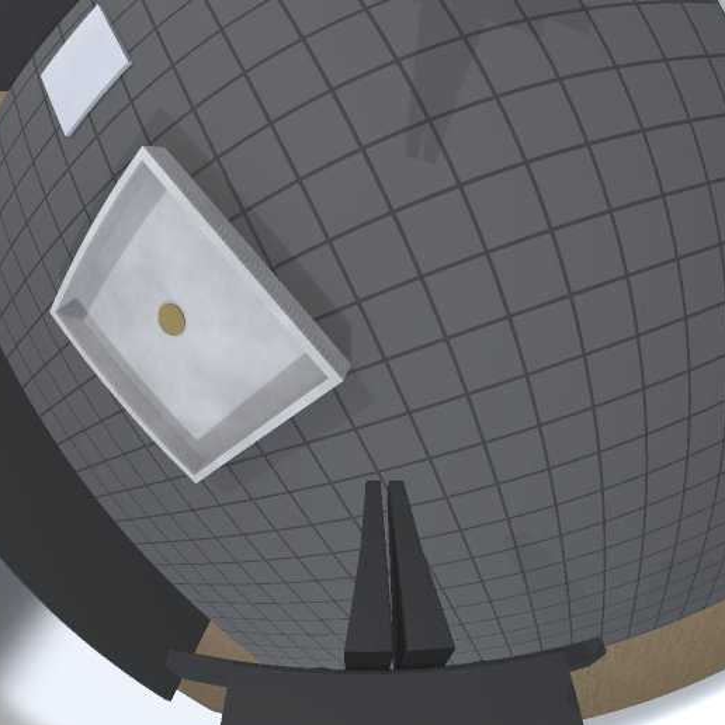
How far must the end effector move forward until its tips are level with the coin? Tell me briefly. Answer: Roughly 12.2 cm ahead of the tips.
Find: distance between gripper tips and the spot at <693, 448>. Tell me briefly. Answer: About 25.3 cm straight-line.
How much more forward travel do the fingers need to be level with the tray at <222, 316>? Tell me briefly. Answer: Approx. 11.8 cm.
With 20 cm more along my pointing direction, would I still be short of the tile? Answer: no
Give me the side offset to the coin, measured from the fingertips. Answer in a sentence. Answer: I'd say 13.4 cm to the left.
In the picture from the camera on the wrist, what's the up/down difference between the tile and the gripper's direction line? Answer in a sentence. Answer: Shift 21.4 cm up to line up.
